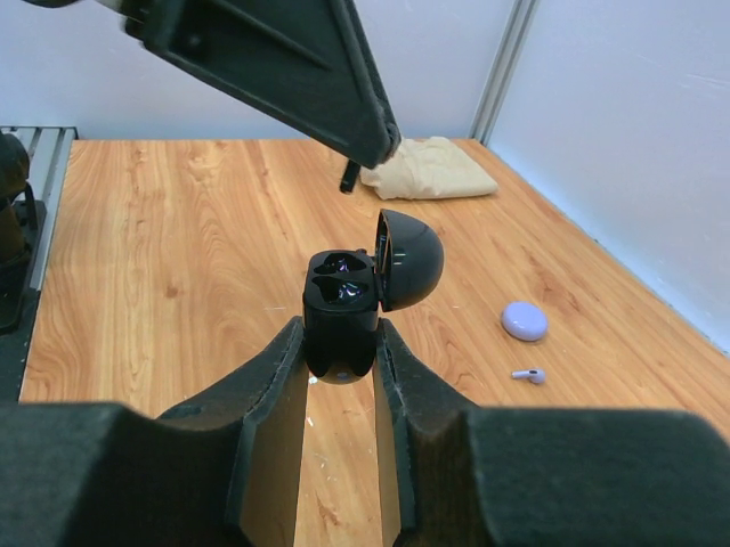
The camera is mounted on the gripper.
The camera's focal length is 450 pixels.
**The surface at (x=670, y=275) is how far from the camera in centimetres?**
About 60.0 centimetres

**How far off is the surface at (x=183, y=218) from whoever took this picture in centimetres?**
About 54.3 centimetres

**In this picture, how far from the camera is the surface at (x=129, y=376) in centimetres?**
About 36.8 centimetres

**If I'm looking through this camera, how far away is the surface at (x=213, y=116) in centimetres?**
About 71.7 centimetres

